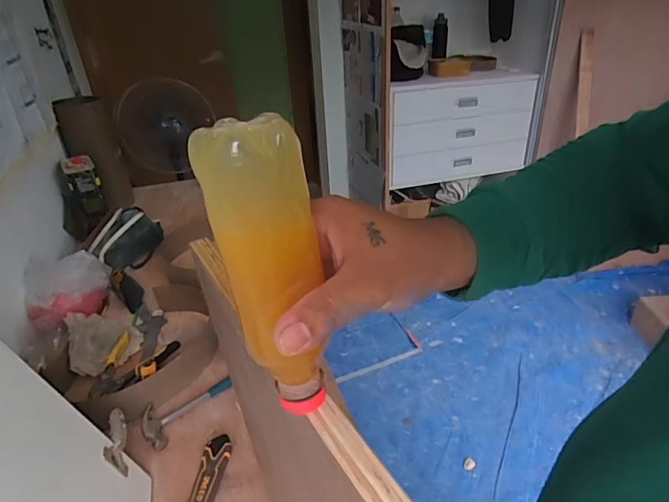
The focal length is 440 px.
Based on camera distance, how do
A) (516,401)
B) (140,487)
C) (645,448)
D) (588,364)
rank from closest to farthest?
(645,448) → (140,487) → (516,401) → (588,364)

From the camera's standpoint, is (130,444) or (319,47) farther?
(319,47)

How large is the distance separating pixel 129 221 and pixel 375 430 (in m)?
1.043

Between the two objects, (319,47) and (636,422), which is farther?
(319,47)

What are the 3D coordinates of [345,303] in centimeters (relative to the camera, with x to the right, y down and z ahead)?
(0.7, 2.8, 23.2)

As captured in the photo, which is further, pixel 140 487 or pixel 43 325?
pixel 43 325

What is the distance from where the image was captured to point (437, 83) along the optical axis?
6.299 ft

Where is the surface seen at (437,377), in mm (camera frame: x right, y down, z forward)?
(389, 472, 1627)

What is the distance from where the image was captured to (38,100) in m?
1.407

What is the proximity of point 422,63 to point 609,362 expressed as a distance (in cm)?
151.6

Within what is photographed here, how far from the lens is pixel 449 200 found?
2.253m

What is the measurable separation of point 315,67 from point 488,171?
3.277ft

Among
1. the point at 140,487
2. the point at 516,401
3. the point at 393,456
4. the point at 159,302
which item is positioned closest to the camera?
the point at 140,487

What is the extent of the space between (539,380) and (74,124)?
1.897 meters

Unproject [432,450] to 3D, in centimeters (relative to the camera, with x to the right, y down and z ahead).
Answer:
(32.6, 65.6, 142.7)

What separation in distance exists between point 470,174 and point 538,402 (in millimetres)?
1127

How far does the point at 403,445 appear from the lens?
1.443 m

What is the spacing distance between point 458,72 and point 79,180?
1642mm

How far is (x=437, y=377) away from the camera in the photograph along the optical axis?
64.04 inches

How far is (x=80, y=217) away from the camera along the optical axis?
59.11 inches

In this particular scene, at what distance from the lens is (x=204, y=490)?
0.708 meters

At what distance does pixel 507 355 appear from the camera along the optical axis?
5.337 feet

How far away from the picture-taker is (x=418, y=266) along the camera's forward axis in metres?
0.256
